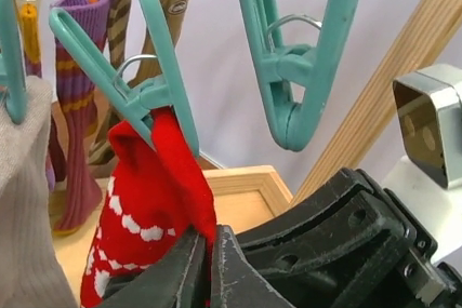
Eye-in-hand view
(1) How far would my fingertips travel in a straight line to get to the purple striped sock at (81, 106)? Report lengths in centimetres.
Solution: approximately 32.2 centimetres
